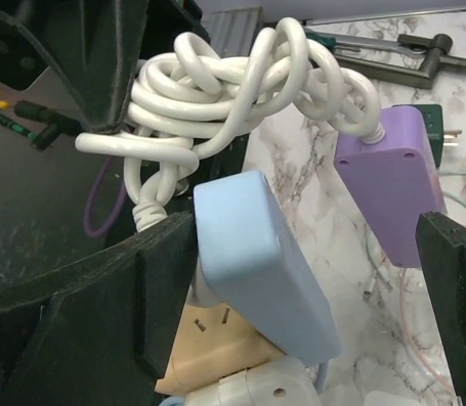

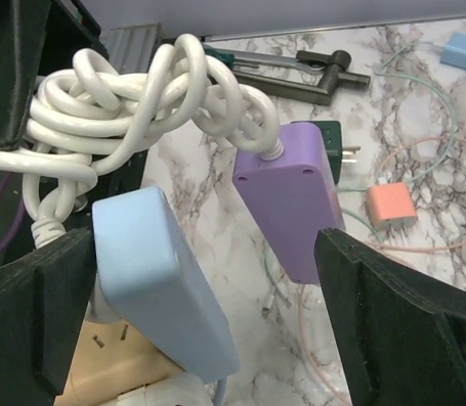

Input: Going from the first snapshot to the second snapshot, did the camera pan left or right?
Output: right
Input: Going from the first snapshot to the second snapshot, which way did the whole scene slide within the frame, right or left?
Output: left
